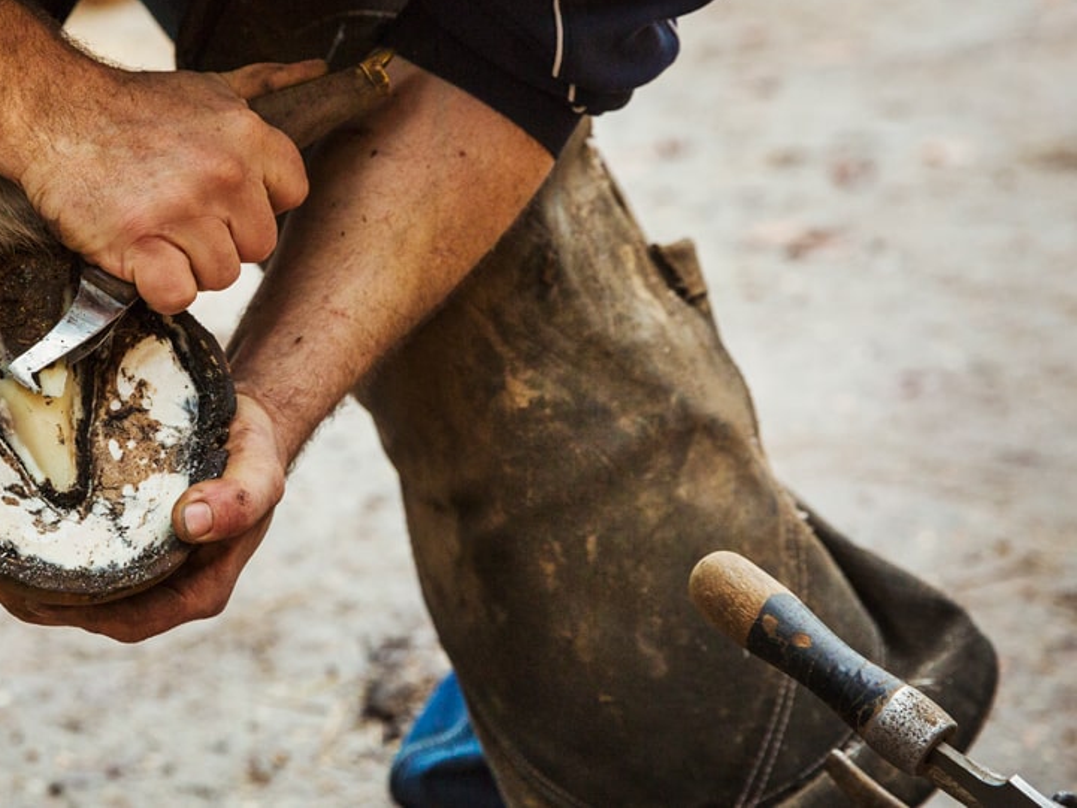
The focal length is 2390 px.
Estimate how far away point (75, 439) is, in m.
0.866
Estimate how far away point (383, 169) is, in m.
0.954
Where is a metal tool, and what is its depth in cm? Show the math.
Pixel: (274, 109)
Endpoints: (17, 378), (384, 50)
Size in pixels = √((384 - 17)² + (378 - 50)²) = 492 px
True size ≈ 19.0 cm
Depth = focal length × true size / size in pixels = 2390 × 19.0 / 492 = 92.3 cm
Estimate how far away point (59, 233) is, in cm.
86.4
